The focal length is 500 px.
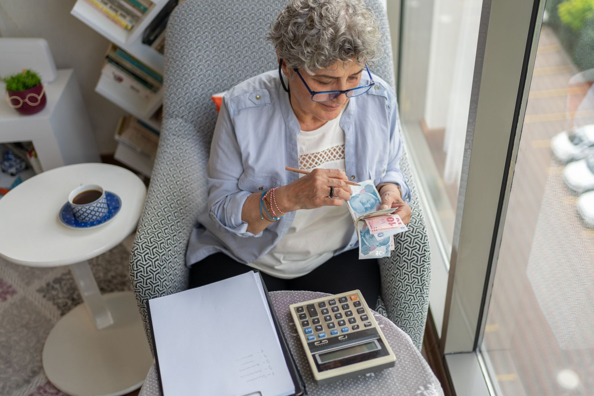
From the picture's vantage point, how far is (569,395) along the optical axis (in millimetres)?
1072

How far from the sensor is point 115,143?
2656 millimetres

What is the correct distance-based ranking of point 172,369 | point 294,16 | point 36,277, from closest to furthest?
1. point 172,369
2. point 294,16
3. point 36,277

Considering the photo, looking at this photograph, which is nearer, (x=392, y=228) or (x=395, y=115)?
(x=392, y=228)

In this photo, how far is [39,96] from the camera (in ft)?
6.39

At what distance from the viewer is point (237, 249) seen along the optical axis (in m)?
1.38

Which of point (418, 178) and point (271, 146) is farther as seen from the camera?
point (418, 178)

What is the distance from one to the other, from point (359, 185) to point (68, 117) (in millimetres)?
1535

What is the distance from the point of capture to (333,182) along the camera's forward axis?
1155mm

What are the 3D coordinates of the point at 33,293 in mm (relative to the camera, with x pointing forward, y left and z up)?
(2025, 1065, -387)

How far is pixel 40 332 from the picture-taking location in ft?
6.16

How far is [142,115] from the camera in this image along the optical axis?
225 centimetres

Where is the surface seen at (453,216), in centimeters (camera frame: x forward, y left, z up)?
(201, -63, -8)

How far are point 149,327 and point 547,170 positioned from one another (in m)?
0.96

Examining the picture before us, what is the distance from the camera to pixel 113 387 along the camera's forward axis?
1676 mm

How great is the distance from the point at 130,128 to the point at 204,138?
95 cm

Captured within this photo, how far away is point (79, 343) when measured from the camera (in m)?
1.81

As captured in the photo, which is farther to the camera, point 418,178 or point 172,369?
point 418,178

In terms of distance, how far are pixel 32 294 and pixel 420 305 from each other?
157 cm

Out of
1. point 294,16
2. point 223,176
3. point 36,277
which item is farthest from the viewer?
point 36,277

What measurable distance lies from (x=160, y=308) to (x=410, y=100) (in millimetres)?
1815

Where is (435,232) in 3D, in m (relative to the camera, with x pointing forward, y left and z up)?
(2.12, -0.59, -0.15)

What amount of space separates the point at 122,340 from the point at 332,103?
121 cm
